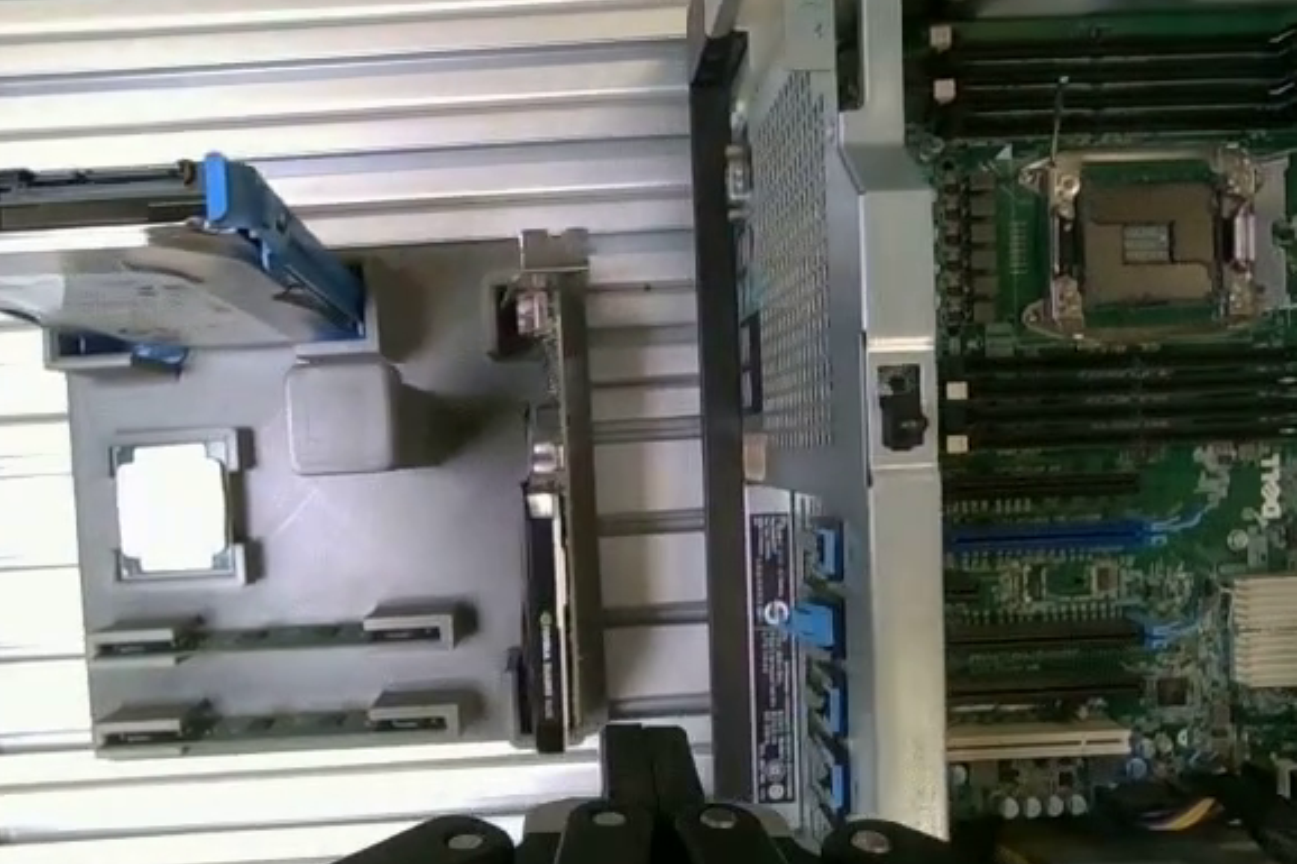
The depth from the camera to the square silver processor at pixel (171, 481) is 35.3 cm.
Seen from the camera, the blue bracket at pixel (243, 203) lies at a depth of 21.2 cm.
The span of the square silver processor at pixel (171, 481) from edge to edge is 4.7 cm.
